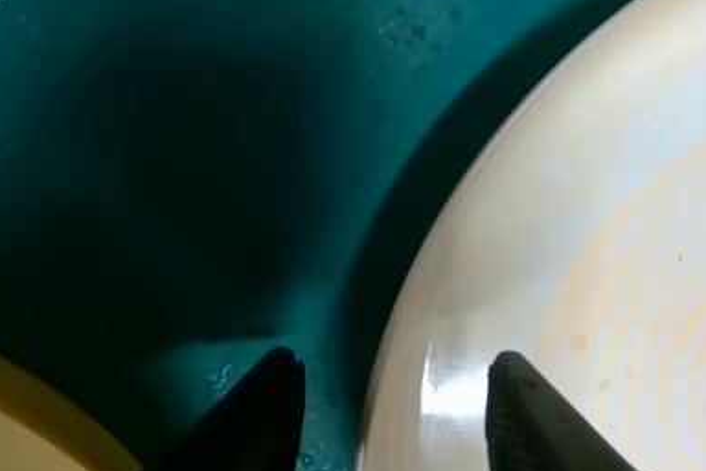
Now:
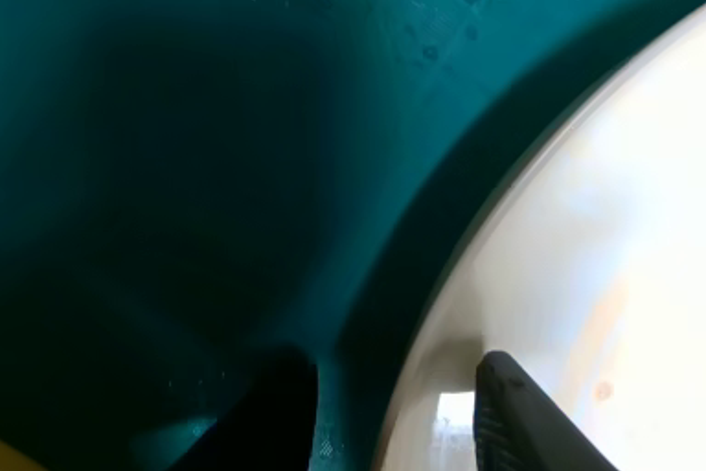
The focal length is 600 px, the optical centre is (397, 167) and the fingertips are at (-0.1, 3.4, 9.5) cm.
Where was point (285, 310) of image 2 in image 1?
[279, 289]
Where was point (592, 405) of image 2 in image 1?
[569, 357]
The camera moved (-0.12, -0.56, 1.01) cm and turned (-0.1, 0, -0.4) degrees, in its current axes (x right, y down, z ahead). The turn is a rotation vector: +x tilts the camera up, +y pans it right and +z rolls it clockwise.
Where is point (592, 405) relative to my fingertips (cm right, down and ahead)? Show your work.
Same point in image 1: (569, 357)
Lens distortion: small
With the camera's turn undone = (569, 357) rotated by (0.1, 0, 0.4) degrees = (568, 357)
Parallax in y = 357 − 405 = -48 px
Pixels from centre = 357 − 167 = 190 px
Depth = (focal length × move down − pixels from centre × move ahead) / parallax = (600 × (-0.56) − 190 × 1.01) / (-48) = (-336 − 191.9) / (-48) = -527.9 / (-48) = 11.0 cm
Right of the camera = (x − centre x) × depth / focal length = (592 − 397) × 11.0 / 600 = 3.6 cm
Down from the camera = (y − centre y) × depth / focal length = (405 − 167) × 11.0 / 600 = 4.4 cm
Offset = (right, down, depth) − fingertips = (3.6, 4.4, 11.0) − (-0.1, 3.4, 9.5) = (3.7, 1.0, 1.5) cm
Between the fingers? maybe
